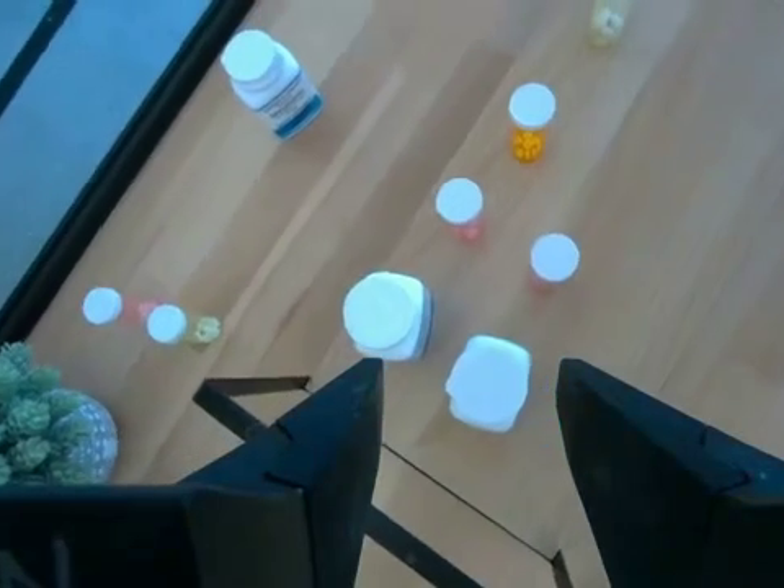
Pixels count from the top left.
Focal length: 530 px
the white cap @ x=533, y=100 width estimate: 2.8 centimetres
